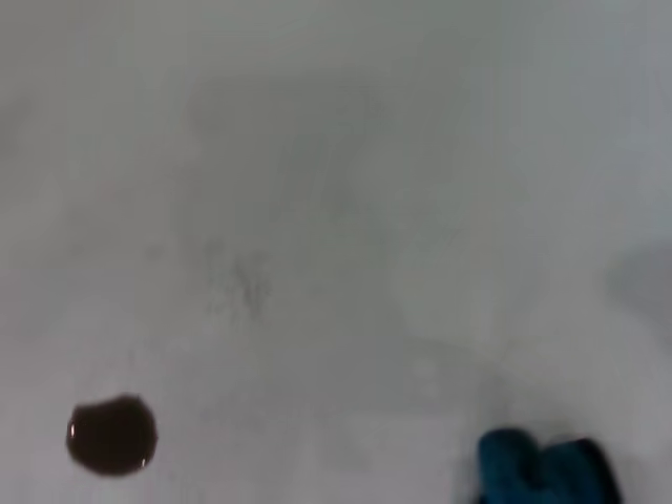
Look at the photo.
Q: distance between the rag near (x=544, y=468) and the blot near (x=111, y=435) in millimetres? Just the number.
201
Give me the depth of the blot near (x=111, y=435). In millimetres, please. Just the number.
312
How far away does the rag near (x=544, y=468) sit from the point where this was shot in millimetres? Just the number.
267
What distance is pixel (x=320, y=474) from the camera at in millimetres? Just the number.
294
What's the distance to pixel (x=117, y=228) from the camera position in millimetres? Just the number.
338
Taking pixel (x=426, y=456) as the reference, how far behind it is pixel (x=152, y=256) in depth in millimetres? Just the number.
44
